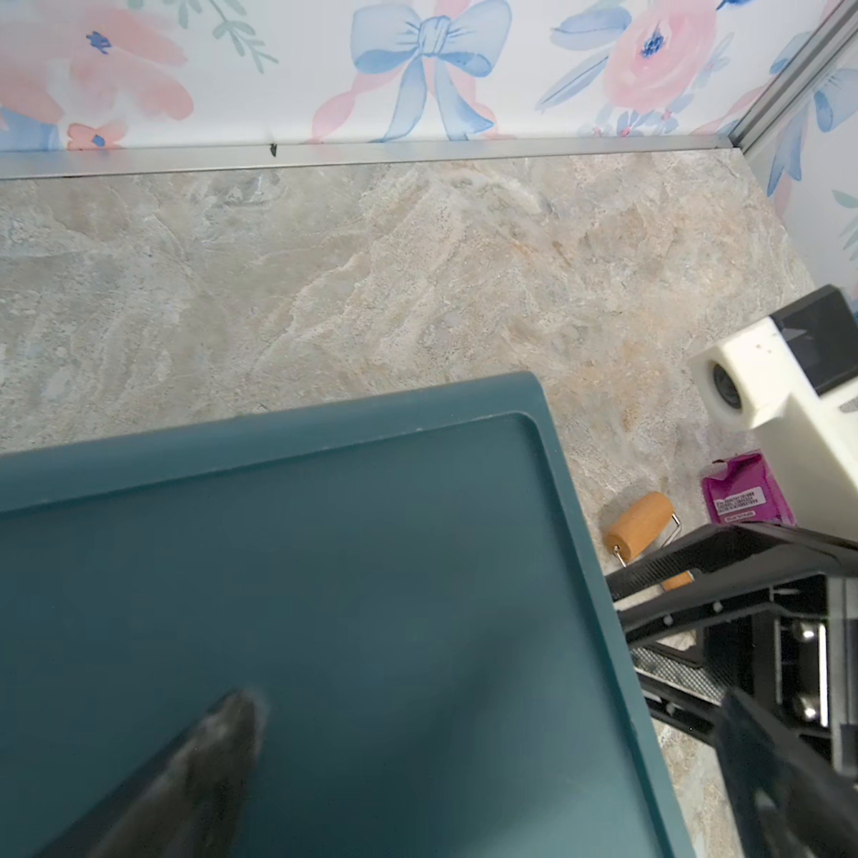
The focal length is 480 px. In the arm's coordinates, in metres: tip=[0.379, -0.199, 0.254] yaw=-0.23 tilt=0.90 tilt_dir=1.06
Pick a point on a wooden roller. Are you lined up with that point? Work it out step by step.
Wooden roller: at (643, 523)
Going straight down, the gripper lands at: (464, 700)
Error right in the picture ~ 0.200 m
Error up in the picture ~ 0.092 m
Picture right, in the arm's axes = (cos(yaw), sin(yaw)) = (cos(-0.23), sin(-0.23)) = (0.974, -0.228)
Picture up, in the arm's axes = (-sin(yaw), cos(yaw)) = (0.228, 0.974)
Move = error right * picture right + error up * picture up = 0.200 * (0.974, -0.228) + 0.092 * (0.228, 0.974) = (0.216, 0.044) m
New position = tip + move = (0.379, -0.199) + (0.216, 0.044) = (0.595, -0.155) m
Length of the move = sqrt(0.216**2 + 0.044**2) = 0.220 m
Lined up (within 0.02 m)? 0.220 >= 0.02, so no
